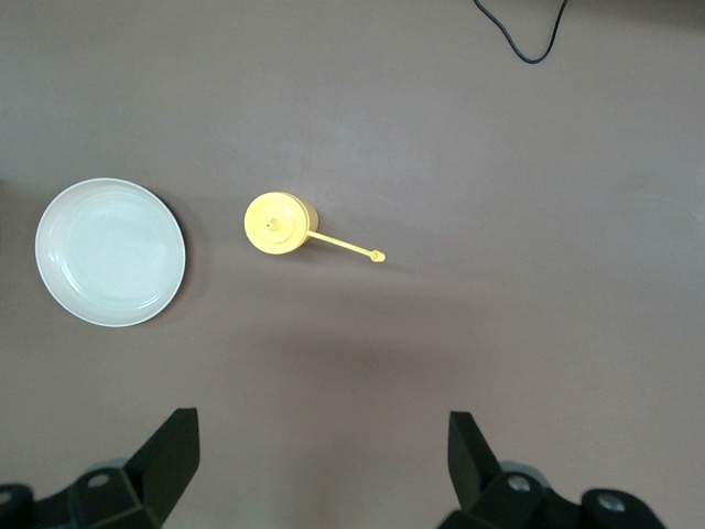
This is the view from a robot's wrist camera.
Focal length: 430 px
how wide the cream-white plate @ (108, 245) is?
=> 198 millimeters
